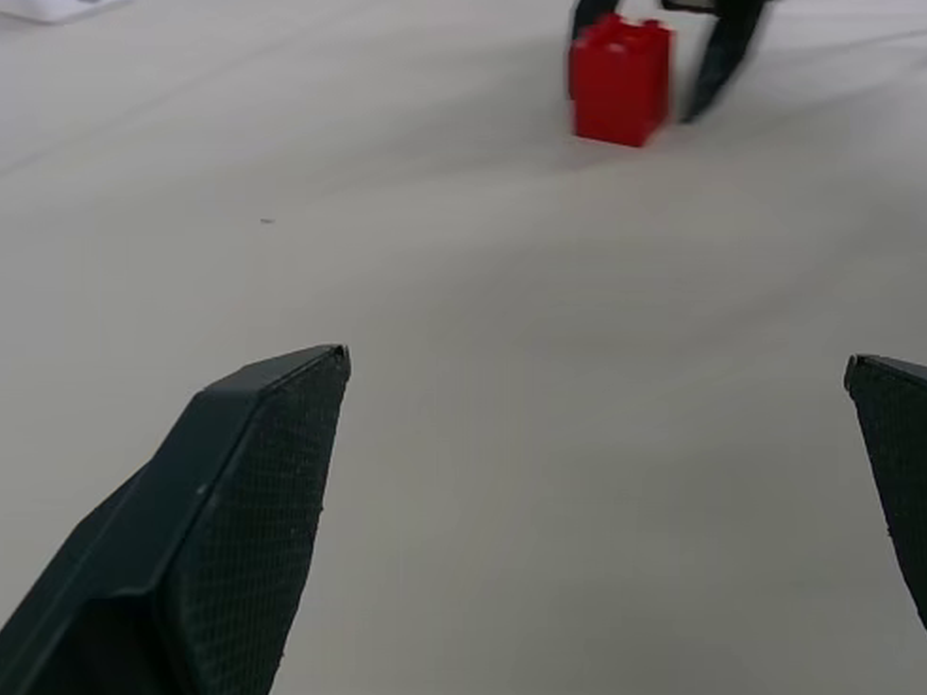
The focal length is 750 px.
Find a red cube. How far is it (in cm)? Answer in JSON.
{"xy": [620, 57], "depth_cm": 29.1}
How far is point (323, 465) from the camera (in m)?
0.092
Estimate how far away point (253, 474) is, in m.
0.070
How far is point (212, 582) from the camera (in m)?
0.062
